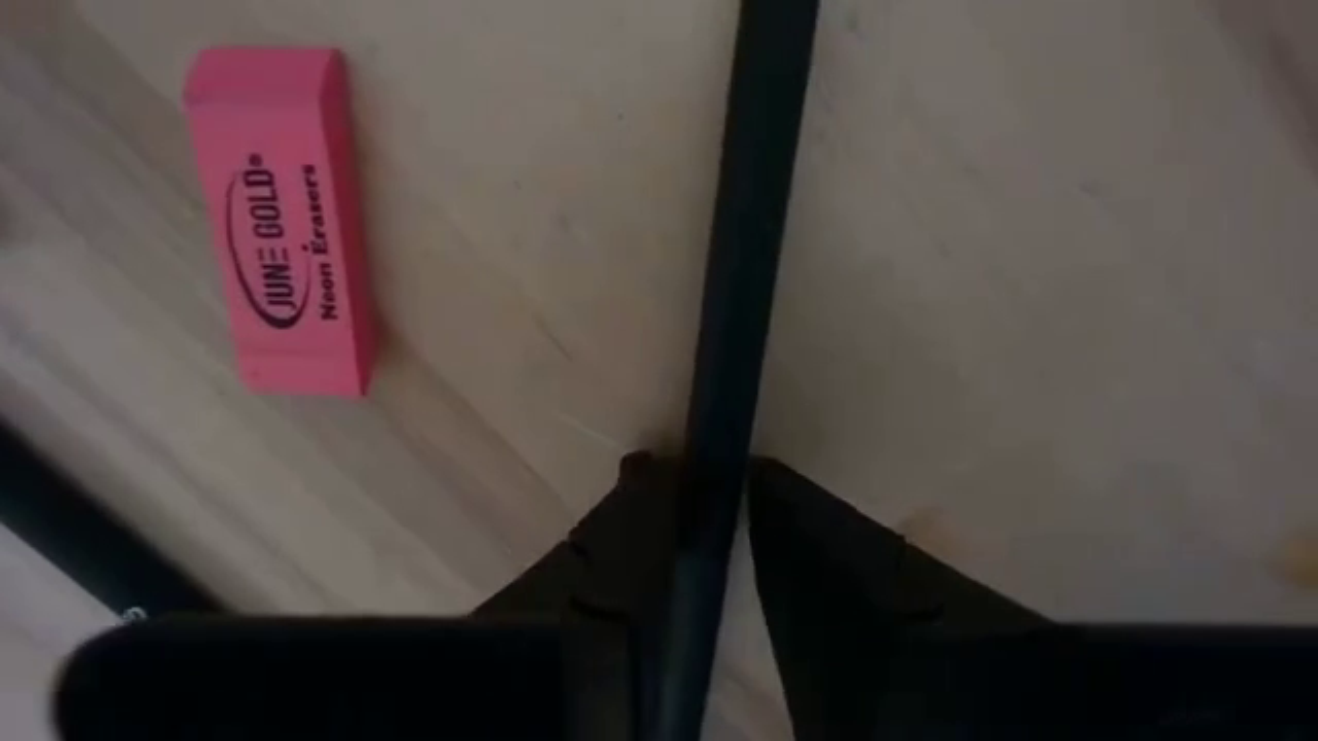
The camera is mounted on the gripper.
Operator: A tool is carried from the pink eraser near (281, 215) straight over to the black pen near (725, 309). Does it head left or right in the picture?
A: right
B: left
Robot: A
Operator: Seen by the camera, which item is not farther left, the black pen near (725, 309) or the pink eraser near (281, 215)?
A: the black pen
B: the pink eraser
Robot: A
